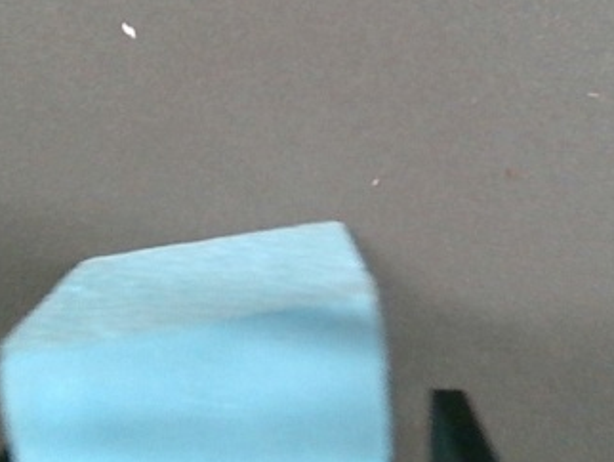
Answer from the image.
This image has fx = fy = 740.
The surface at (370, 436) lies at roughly 4.7 inches from the camera.
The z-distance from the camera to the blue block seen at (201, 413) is 4.6 inches.
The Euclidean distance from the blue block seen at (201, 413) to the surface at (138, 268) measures 2.0 inches.
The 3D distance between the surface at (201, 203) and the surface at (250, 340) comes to 2.5 inches.
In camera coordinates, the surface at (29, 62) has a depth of 6.4 inches.
